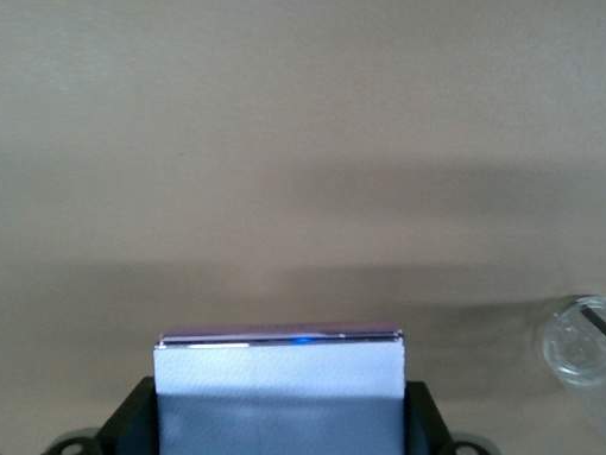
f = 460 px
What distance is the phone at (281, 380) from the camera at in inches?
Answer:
5.4 inches
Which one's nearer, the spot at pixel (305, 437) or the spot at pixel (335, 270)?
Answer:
the spot at pixel (305, 437)
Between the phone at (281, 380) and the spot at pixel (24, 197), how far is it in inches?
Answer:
8.1 inches
